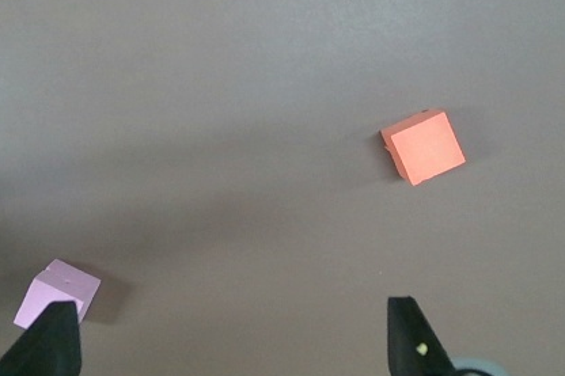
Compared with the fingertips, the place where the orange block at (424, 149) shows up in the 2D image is higher.
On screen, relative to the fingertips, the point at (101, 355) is lower.
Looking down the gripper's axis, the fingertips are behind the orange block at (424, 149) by 38 centimetres.
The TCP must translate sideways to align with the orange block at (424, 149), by 18 centimetres to the right.
